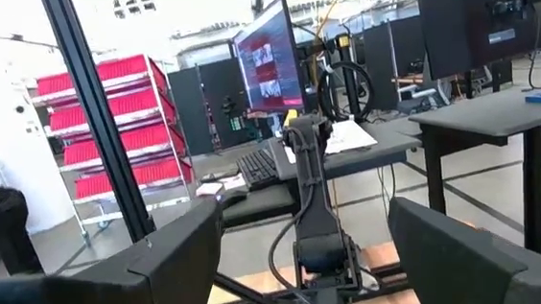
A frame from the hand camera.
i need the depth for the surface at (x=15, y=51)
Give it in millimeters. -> I'd say 3297 millimeters.
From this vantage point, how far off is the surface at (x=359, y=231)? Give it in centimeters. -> That's 228.1 centimeters.
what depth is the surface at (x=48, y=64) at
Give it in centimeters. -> Maybe 342.7 centimeters.
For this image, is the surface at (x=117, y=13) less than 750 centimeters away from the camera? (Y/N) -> Y.
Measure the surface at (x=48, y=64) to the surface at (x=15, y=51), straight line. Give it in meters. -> About 0.287 meters.
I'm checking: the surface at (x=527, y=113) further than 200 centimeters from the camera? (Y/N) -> N.
